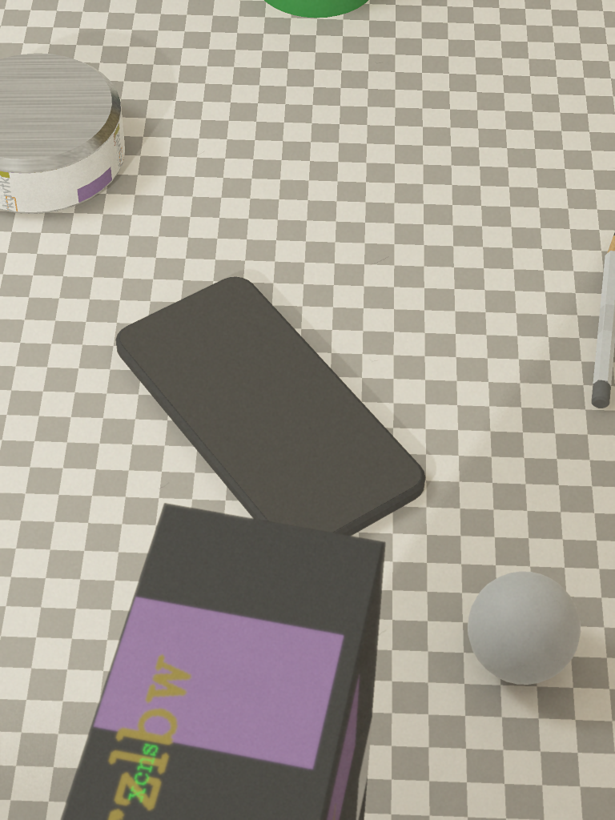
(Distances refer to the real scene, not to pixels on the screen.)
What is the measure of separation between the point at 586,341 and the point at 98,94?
0.859ft

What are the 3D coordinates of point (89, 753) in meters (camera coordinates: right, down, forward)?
(-0.051, 0.080, 0.407)

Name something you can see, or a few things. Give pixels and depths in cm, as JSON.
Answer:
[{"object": "phone", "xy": [269, 412], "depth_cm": 74.7}]

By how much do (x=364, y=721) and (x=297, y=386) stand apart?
0.948 feet

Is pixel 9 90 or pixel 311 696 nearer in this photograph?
pixel 311 696

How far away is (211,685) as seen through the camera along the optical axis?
1.375ft

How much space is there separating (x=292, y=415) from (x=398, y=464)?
52mm

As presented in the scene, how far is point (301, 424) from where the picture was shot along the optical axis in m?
0.743

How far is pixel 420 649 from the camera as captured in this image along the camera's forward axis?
0.682 meters

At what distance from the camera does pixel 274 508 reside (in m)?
0.714

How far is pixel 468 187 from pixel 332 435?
6.92 inches

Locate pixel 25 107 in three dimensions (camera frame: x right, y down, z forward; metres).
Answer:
(-0.135, -0.145, 0.830)

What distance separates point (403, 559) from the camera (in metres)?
0.709

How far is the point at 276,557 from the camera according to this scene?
443 millimetres

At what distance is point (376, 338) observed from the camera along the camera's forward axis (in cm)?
78.6

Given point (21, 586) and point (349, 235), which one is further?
point (349, 235)

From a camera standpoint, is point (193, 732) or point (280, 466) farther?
point (280, 466)

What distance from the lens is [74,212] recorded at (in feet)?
2.740
